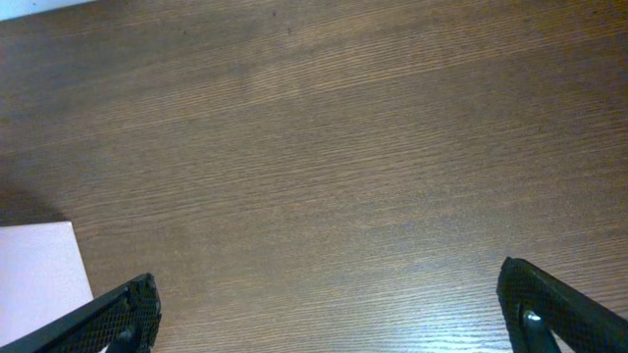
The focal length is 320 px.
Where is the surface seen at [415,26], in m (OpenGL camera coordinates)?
(0.105, 0.150, -0.319)

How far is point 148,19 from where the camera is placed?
1.109ft

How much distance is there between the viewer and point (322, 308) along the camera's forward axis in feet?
0.995

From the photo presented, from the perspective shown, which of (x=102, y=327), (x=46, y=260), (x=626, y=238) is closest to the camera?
(x=102, y=327)

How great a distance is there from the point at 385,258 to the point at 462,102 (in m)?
0.170

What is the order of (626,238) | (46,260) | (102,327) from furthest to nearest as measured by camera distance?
1. (46,260)
2. (626,238)
3. (102,327)

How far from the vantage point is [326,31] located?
32.5 cm

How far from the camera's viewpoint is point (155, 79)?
0.332 m

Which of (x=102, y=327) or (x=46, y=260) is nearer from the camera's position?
(x=102, y=327)

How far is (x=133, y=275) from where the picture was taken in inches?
12.43

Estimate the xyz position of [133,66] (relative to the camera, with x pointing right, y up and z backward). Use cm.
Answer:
(-18.8, 11.6, -33.5)

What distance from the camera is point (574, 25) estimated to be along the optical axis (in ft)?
1.016

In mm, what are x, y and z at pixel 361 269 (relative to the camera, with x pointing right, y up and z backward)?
(48, -90, -304)

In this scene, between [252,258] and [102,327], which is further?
[252,258]

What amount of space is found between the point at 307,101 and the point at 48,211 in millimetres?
292

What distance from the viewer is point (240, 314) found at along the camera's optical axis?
1.009 ft

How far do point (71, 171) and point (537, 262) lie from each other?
0.471m

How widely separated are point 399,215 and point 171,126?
0.809 ft

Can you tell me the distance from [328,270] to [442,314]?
113 millimetres

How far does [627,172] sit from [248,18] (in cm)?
39.7

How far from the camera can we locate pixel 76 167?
330 mm

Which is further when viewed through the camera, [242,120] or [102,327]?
[242,120]

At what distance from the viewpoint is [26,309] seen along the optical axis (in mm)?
320
